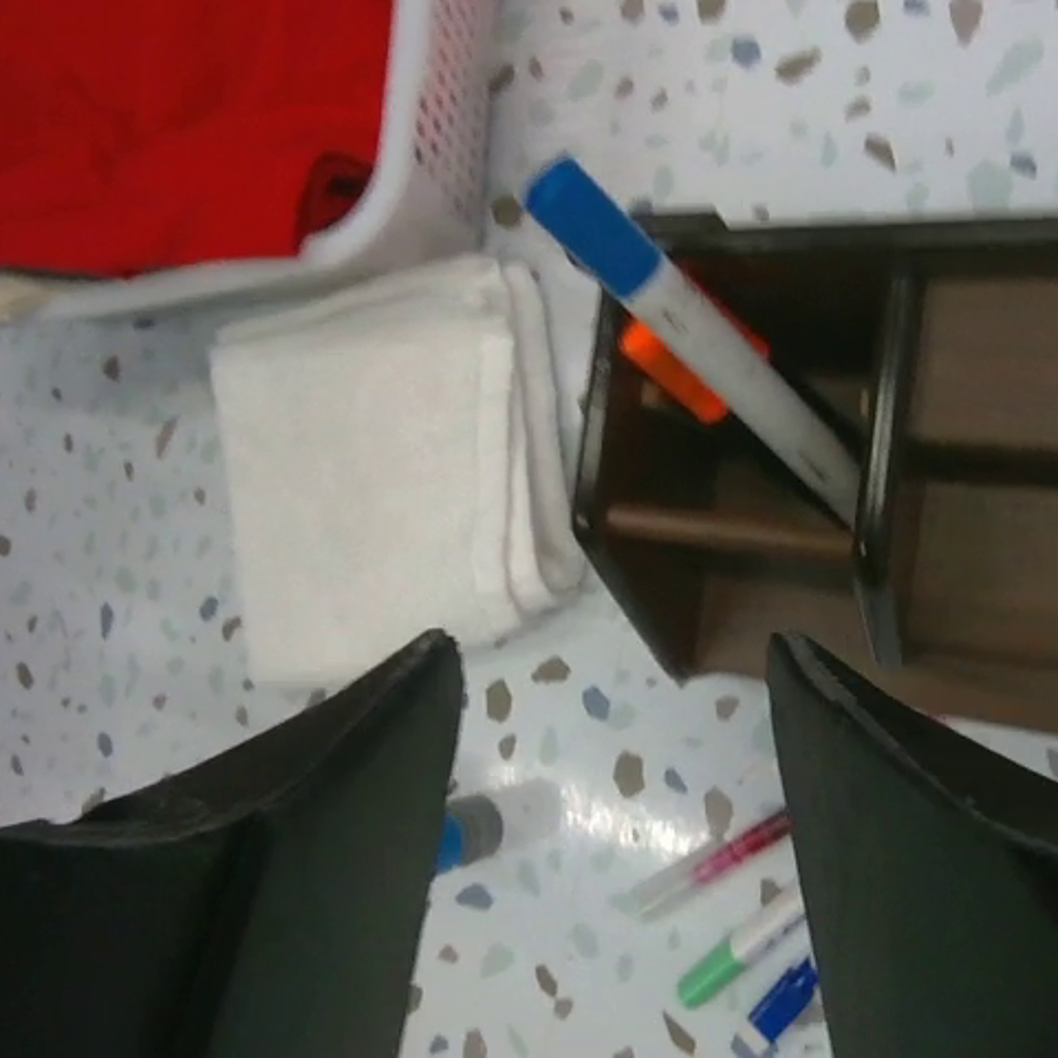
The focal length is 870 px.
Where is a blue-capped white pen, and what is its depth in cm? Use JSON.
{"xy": [565, 199], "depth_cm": 18.1}
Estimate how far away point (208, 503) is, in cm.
49.1
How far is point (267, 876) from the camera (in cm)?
6.8
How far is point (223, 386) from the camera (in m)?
0.439
